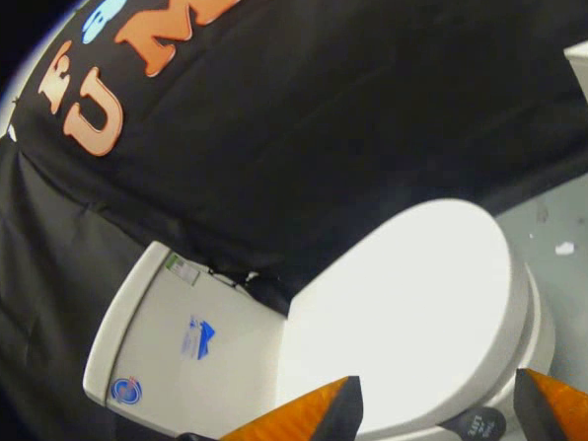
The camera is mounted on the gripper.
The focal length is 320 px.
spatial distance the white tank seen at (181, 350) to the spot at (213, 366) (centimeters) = 7.0
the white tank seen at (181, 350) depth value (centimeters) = 49.9
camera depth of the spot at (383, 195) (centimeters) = 110.9
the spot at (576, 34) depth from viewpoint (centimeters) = 51.3
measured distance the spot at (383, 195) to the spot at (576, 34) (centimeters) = 95.4
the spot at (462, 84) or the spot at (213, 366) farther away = spot at (462, 84)
